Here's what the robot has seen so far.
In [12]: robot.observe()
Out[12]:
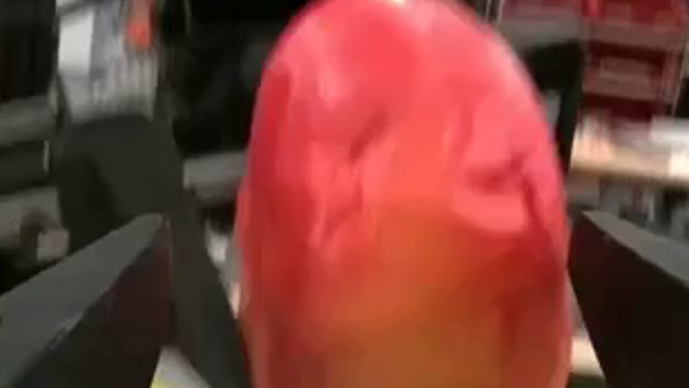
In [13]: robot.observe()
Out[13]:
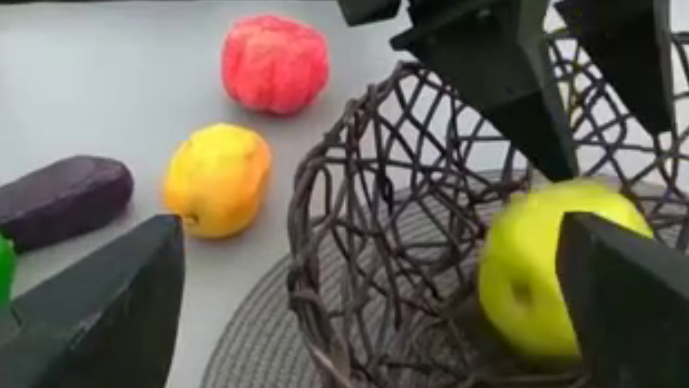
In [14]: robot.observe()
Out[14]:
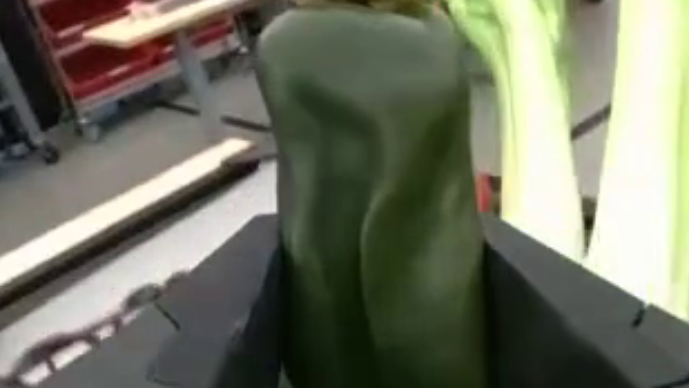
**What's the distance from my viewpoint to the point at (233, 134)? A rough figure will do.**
3272 mm.

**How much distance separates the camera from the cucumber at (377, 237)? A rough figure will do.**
89 mm.

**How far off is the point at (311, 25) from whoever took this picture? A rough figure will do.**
91 mm.

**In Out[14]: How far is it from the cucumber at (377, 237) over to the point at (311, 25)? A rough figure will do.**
28 mm.

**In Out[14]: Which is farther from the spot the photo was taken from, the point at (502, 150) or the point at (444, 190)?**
The point at (502, 150).

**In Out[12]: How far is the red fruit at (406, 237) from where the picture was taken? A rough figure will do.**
96 mm.

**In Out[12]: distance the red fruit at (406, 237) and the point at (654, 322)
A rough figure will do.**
31 mm.

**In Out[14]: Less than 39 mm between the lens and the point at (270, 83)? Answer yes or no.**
No.

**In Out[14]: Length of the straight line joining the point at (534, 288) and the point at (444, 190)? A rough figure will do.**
16 mm.

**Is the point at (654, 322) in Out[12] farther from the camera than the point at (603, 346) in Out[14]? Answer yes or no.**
Yes.

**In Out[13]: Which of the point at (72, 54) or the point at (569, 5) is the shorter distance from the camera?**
The point at (569, 5).

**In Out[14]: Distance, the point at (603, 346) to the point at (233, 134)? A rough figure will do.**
3260 mm.

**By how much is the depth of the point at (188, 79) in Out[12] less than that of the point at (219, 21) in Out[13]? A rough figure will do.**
389 mm.

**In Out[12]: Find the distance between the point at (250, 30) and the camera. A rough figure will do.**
199 mm.

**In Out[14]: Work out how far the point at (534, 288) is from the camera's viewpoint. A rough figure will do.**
82 mm.

